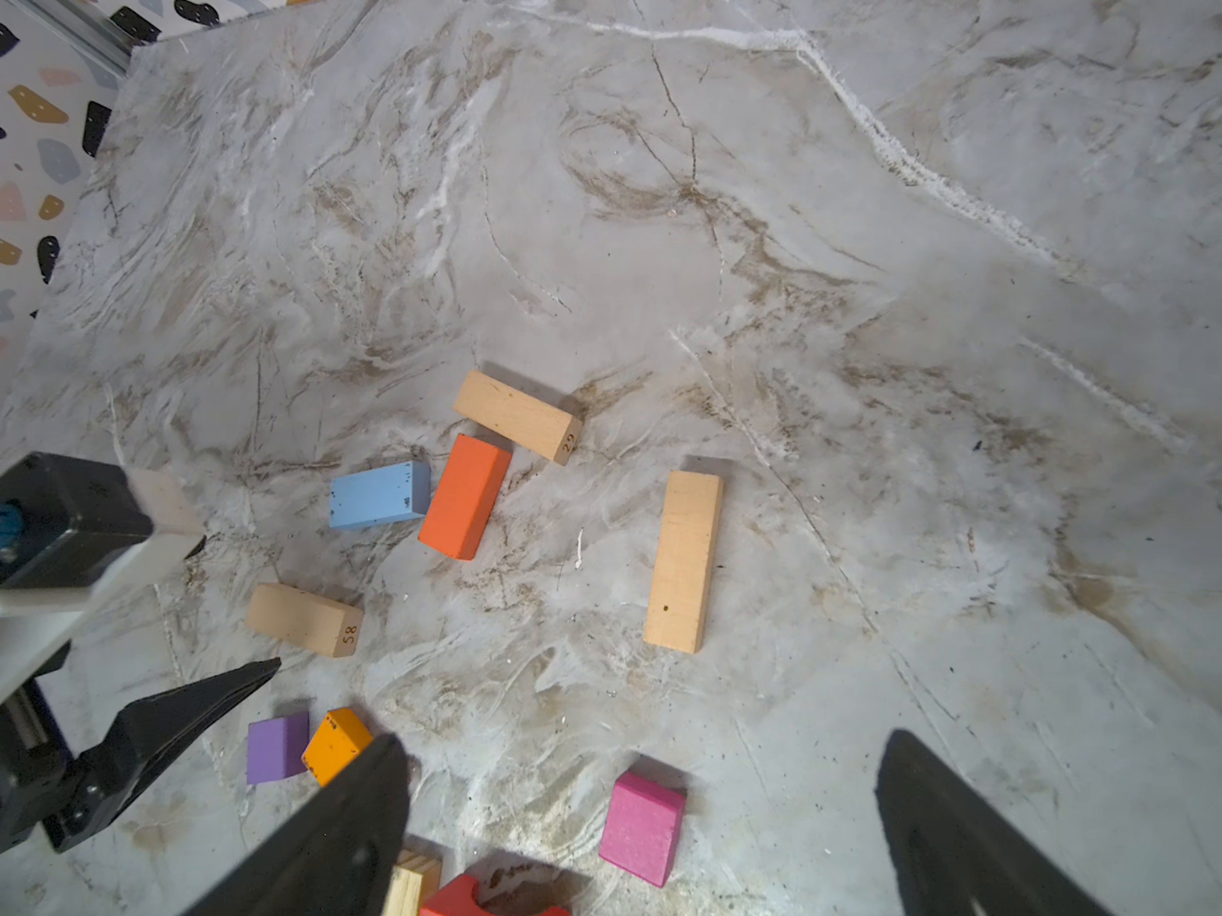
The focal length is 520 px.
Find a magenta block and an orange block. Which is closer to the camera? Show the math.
Magenta block: pixel (642, 827), depth ≈ 21.9 cm
Orange block: pixel (466, 493), depth ≈ 28.4 cm
Comparison: 21.9 < 28.4
Answer: magenta block
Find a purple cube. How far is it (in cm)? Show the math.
Pixel: (280, 736)
Endpoints: (248, 747), (305, 747)
Size in pixels = 305 - 248 = 57 px
Real size ≈ 3.2 cm
Distance = focal length · real size / size in pixels = 520 · 3.2 / 57 = 29.2 cm
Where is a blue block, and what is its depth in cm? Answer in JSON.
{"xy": [378, 496], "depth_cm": 30.4}
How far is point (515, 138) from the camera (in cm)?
34.8
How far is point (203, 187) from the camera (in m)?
0.46
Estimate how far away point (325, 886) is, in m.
0.07
